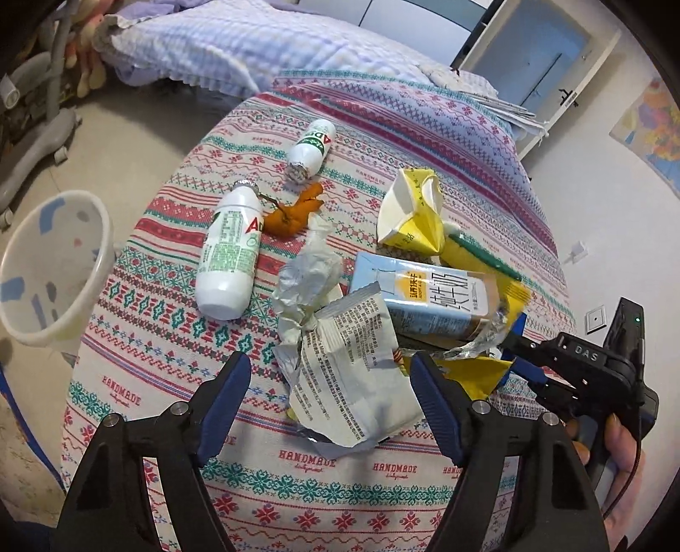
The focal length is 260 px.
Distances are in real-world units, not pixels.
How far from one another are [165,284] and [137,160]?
2.426 ft

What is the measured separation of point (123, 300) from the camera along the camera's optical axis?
0.16 m

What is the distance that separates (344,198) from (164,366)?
0.24 meters

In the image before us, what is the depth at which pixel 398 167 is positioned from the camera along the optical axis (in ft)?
1.12

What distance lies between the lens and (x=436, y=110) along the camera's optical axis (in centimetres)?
31.1

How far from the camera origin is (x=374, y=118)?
34.5cm

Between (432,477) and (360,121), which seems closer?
(432,477)

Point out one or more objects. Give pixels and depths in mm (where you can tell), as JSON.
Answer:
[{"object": "white bin", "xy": [47, 263]}, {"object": "torn yellow carton", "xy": [412, 212], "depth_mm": 248}, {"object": "quilt", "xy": [255, 47]}, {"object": "patterned bedspread", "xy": [340, 488], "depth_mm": 143}, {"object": "light-blue milk carton", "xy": [425, 293], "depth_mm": 183}, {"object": "orange peel", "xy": [293, 212], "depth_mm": 222}]

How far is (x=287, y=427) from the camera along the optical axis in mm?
155

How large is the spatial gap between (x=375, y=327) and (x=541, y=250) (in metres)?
0.53

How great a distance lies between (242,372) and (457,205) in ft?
1.22

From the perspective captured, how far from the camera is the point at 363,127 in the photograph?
1.188 feet

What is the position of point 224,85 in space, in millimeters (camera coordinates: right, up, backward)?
(-265, 493, -455)

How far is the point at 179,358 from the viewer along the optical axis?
0.15 metres

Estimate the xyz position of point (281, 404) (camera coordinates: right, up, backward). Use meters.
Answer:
(-0.035, -0.080, -0.162)

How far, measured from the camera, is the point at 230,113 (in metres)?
0.31

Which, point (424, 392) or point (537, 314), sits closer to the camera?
point (424, 392)

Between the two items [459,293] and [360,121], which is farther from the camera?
[360,121]
